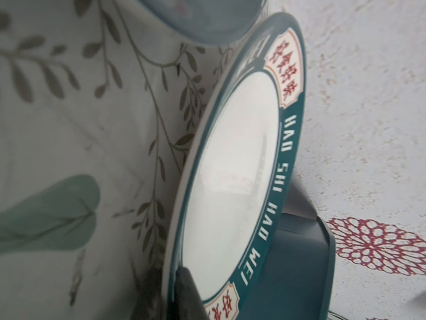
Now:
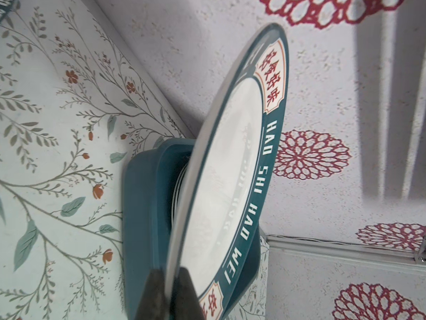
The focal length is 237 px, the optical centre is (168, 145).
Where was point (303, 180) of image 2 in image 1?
[355, 264]
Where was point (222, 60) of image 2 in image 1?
[377, 132]
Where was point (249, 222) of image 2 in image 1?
moved
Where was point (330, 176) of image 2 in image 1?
[391, 273]
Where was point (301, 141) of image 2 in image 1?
[390, 236]
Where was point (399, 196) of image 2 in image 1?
out of view
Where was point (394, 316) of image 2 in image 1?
out of view
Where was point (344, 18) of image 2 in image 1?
out of view
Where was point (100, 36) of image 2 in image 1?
hidden
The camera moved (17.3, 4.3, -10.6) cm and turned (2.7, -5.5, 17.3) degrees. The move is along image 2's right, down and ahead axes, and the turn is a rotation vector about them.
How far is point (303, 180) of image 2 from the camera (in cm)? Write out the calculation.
In image 1: (355, 264)
Lens distortion: small, but non-square pixels can throw off triangulation
Depth: about 54.7 cm
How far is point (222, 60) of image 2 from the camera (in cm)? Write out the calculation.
In image 1: (377, 132)
Lens distortion: small, but non-square pixels can throw off triangulation
Depth: about 35.8 cm
